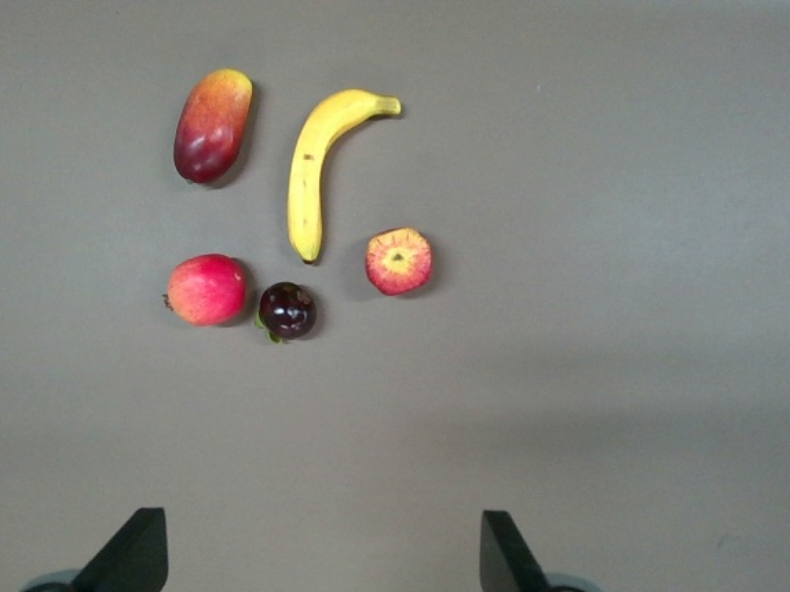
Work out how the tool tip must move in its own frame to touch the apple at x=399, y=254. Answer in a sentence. The TCP reaches the apple at x=399, y=254 after a tool-frame translation of 51 millimetres to the right, 110 millimetres up and 363 millimetres forward.
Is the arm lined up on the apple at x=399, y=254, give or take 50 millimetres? No
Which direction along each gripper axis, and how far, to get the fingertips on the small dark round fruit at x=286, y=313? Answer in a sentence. Measured from the fingertips in the end effector's frame, the small dark round fruit at x=286, y=313 lies 61 millimetres to the left, 52 millimetres up and 383 millimetres forward.
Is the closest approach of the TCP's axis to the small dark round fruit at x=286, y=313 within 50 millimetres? No
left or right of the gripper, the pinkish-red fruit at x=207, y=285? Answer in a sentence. Relative to the end effector, the pinkish-red fruit at x=207, y=285 falls on the left.
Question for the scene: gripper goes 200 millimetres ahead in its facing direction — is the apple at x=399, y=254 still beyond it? Yes
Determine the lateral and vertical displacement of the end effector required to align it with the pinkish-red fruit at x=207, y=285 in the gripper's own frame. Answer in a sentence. In gripper coordinates, pointing the fingers straight at the pinkish-red fruit at x=207, y=285 calls for a shift of 140 millimetres to the left and 80 millimetres up.
